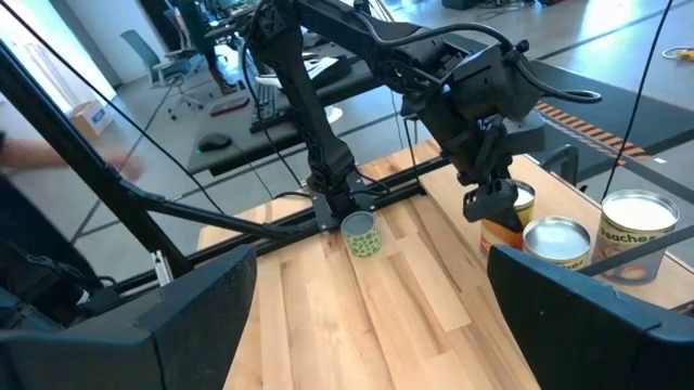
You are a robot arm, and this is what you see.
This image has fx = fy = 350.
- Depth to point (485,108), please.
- Approx. 14.6 inches.
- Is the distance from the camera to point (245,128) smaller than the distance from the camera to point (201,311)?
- No.
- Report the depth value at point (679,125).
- Approx. 73.2 inches.
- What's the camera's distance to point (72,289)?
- Approx. 28.5 inches.
